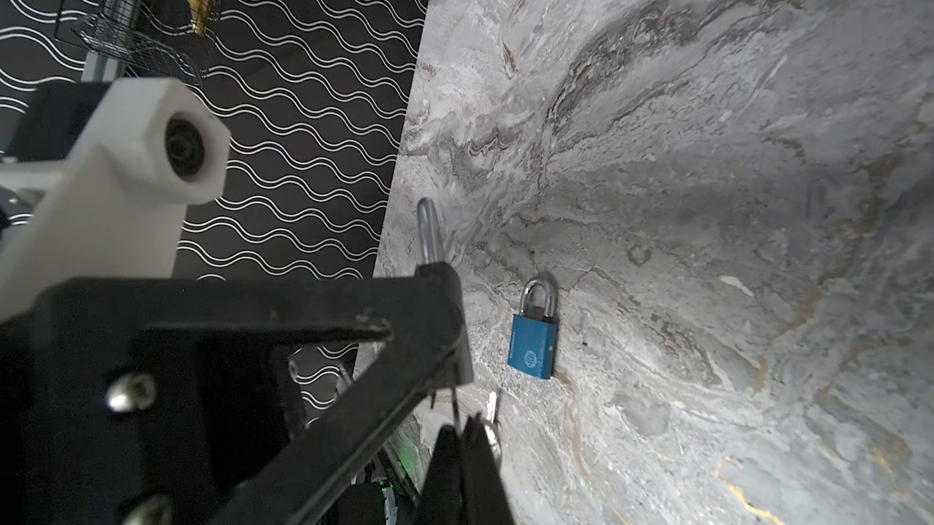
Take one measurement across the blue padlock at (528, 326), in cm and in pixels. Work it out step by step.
True size ≈ 3.3 cm
Edge pixels: (512, 324), (557, 330)
Apparent size = √((557 − 512)² + (330 − 324)²) = 45 px
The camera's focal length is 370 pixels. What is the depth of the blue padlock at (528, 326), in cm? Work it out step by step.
Distance = focal length × true size / apparent size = 370 × 3.3 / 45 = 27.1 cm
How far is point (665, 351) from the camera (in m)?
0.190
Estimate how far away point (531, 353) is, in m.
0.252
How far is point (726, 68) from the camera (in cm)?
19.0
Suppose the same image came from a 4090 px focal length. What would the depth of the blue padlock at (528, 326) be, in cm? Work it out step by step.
Distance = focal length × true size / apparent size = 4090 × 3.3 / 45 = 299.9 cm
